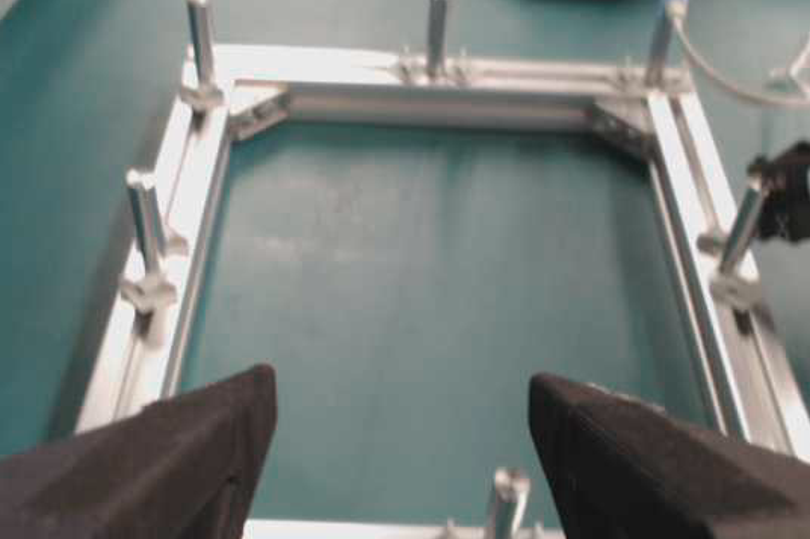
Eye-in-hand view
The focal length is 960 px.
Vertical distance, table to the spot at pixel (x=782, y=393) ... 1.1 inches.
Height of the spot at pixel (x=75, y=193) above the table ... 0.0 inches.
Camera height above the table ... 13.5 inches.
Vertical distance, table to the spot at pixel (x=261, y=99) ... 0.9 inches.
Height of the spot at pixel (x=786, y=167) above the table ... 3.3 inches.
